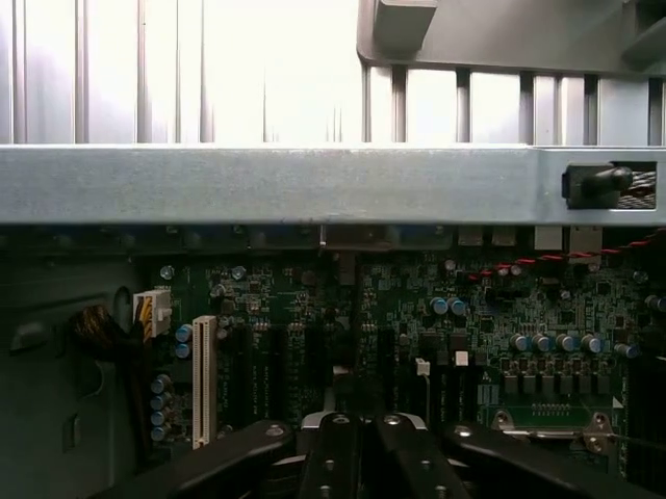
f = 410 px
**Does the camera see the spot at [317, 263] from a shorter distance than the spot at [316, 161]? (yes/no)**
no

**So how far away from us is the spot at [313, 311] in this picture? Tell me briefly.**
Around 23.5 centimetres.

**How far is the spot at [562, 151] from where the picture was taken? Tell me briefly.**
8.4 centimetres.

**Camera-to-motherboard near [417, 312] range? Answer in a sentence.**
I'd estimate 23.3 centimetres.

**From the spot at [317, 263], how far is the motherboard near [417, 312]? Tell me briefly.**
About 6.3 centimetres.

